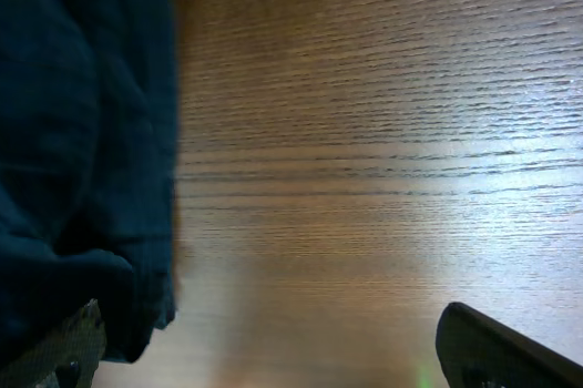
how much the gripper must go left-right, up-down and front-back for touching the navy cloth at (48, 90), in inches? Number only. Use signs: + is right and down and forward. [-3.5, -1.8, 2.9]
